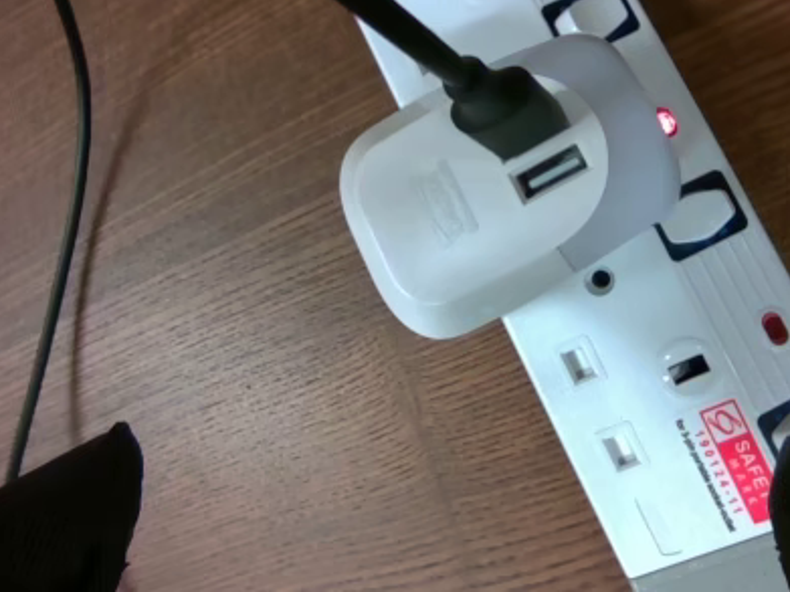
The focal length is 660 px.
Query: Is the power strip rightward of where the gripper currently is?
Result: Yes
